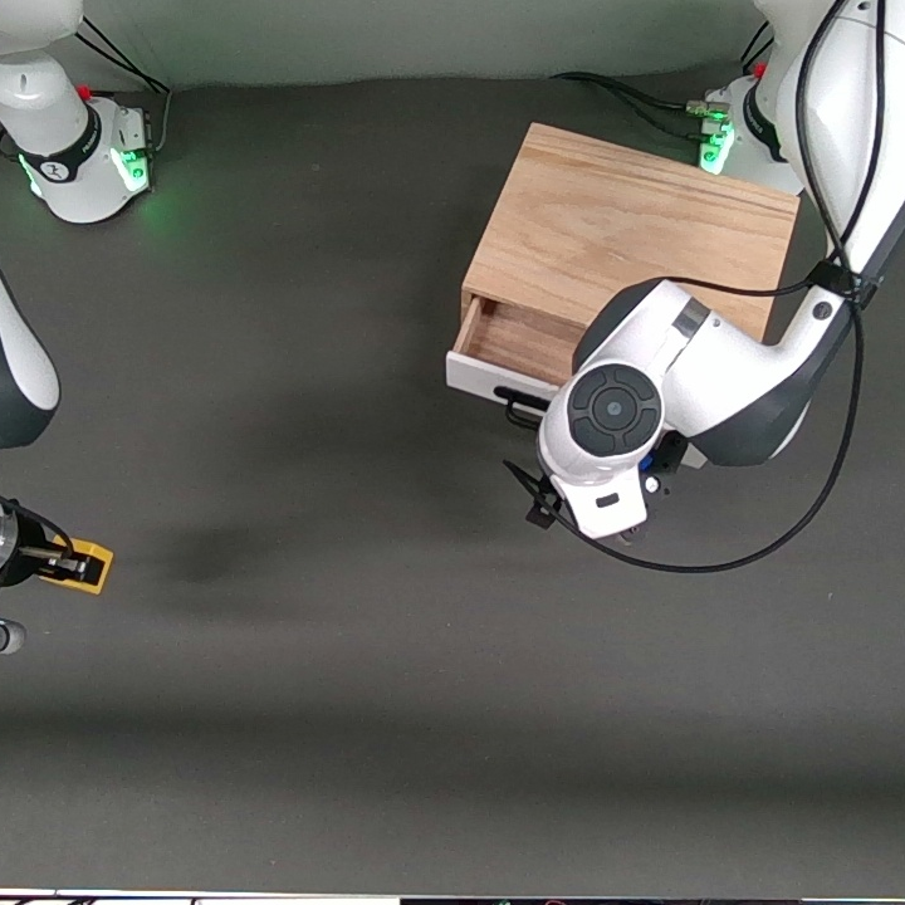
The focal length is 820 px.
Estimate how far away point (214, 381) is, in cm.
116.5
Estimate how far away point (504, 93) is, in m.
1.31
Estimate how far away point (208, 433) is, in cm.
114.5
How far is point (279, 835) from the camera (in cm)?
95.6
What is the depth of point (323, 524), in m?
1.08
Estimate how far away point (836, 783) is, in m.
0.95
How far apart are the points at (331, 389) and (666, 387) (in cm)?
60.0
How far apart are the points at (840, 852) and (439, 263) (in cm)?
89.8
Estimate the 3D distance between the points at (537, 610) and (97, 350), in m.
0.72
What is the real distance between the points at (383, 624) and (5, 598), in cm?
49.3
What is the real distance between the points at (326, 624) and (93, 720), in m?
0.30
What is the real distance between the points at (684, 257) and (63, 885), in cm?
102.6
